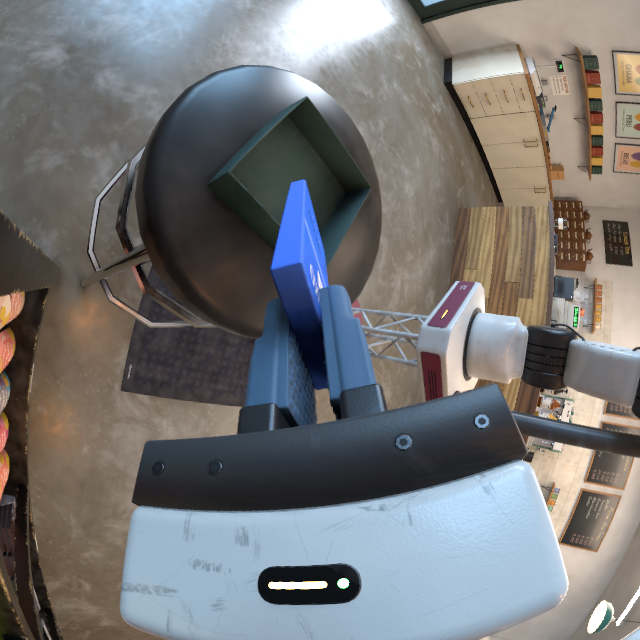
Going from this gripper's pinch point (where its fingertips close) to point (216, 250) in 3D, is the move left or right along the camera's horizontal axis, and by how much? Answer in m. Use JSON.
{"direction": "left", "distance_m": 0.090}

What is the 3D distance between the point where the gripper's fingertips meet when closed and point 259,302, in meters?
0.18

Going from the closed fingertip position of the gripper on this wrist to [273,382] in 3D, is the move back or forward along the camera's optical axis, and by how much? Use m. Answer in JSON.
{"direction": "back", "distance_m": 0.044}

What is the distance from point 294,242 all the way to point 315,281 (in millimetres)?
18

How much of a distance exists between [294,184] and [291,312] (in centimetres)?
12.4

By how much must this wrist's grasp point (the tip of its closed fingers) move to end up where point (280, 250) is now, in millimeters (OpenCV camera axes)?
(-11, -26, -31)

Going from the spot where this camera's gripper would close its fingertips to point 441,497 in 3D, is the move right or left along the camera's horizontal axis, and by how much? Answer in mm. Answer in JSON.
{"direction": "right", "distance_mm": 25}

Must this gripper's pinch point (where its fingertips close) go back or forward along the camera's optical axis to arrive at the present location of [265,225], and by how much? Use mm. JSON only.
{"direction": "forward", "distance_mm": 119}

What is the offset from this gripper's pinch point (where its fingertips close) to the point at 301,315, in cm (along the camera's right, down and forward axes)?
(-0.4, -0.4, -2.9)

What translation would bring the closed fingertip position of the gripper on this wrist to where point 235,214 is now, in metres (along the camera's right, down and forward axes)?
(-0.074, -0.097, 0.124)

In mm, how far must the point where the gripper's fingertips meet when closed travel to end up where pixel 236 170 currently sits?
193

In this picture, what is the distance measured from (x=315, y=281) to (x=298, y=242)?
18mm

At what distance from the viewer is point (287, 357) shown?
0.310ft

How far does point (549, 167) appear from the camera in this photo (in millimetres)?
2608

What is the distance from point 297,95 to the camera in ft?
0.94

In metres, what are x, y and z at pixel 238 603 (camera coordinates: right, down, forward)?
(-0.015, 0.053, 0.038)

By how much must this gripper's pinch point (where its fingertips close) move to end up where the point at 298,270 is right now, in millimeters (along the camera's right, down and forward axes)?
(-5, -17, -40)

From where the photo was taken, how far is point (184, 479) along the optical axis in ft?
0.20

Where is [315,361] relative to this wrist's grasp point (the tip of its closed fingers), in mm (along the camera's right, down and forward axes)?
(0, 14, -16)

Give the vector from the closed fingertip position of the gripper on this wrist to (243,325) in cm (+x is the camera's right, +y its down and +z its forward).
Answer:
(-7.4, 0.3, 16.5)
